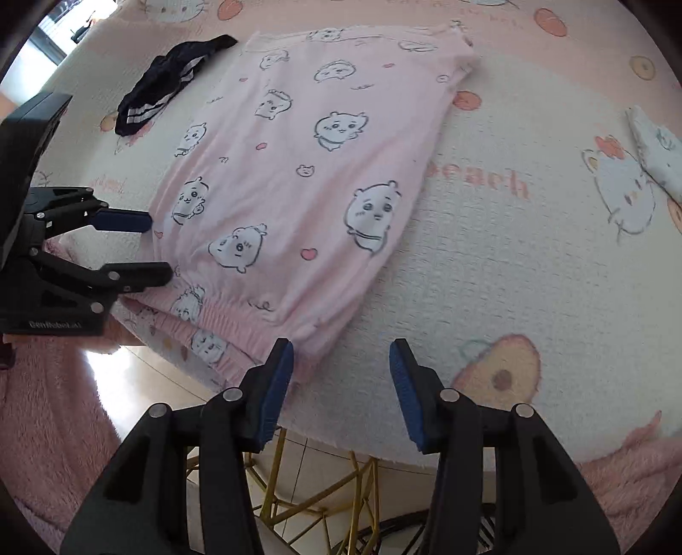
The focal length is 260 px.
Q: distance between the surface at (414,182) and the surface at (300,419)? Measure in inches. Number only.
6.2
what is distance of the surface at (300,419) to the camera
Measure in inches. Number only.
5.3
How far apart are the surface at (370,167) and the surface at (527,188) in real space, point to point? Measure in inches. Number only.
4.5
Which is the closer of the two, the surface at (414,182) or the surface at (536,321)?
surface at (536,321)
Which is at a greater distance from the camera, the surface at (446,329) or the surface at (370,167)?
surface at (370,167)
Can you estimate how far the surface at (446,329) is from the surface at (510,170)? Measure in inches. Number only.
4.9
